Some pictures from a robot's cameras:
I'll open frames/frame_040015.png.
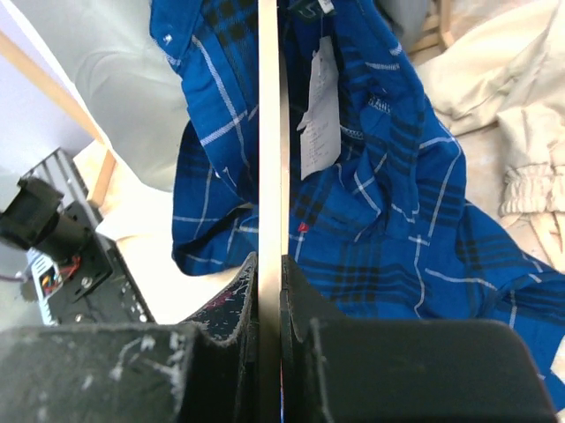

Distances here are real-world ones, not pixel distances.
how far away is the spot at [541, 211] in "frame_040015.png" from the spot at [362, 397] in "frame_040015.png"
37.1 cm
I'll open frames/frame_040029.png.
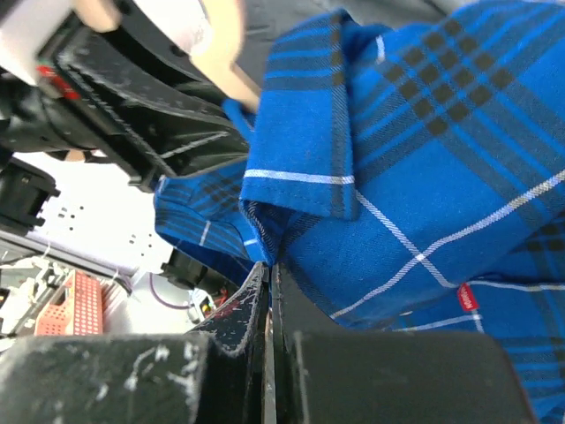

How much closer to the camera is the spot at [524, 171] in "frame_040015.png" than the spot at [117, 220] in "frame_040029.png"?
21.4 cm
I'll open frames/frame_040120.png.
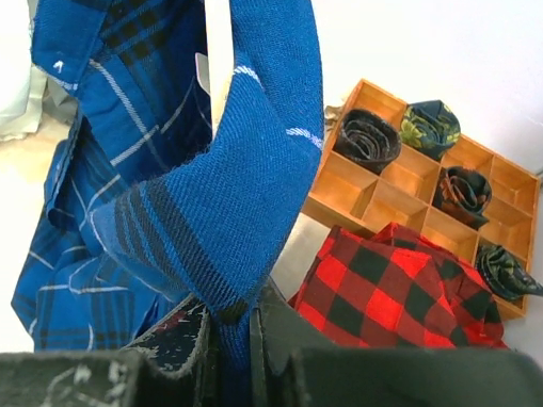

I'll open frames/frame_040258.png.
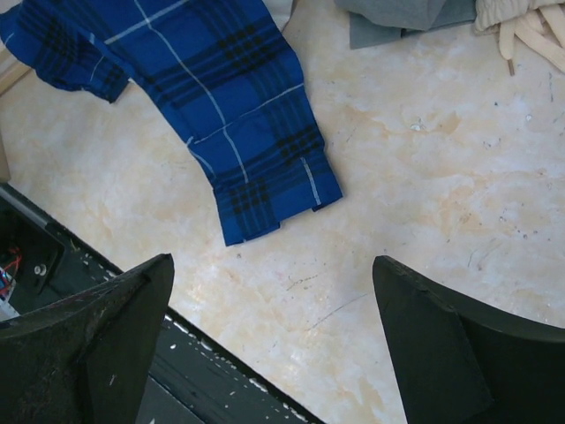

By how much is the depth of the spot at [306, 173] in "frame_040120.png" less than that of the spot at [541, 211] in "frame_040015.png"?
21.0 cm
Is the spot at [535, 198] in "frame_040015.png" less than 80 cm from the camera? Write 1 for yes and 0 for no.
1
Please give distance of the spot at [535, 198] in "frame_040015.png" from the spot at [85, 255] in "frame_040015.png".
57.4 cm
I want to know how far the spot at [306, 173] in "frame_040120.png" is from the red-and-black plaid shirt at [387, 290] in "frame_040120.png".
40.5 cm
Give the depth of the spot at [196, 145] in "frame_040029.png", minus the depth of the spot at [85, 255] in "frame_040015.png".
-29.4 cm
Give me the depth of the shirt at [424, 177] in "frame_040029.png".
13.6 cm
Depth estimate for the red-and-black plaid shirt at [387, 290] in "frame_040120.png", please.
47.9 cm
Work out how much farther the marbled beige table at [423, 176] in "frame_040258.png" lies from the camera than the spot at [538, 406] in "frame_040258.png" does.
23.2 cm
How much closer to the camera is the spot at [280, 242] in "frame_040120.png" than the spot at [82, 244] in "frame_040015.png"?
42.1 cm
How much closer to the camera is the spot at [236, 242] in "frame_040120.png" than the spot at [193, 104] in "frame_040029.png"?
10.1 cm
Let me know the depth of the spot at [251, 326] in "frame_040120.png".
8.3 cm
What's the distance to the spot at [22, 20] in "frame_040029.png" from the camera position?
15.1 cm
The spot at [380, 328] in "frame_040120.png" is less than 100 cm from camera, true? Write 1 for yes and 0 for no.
1
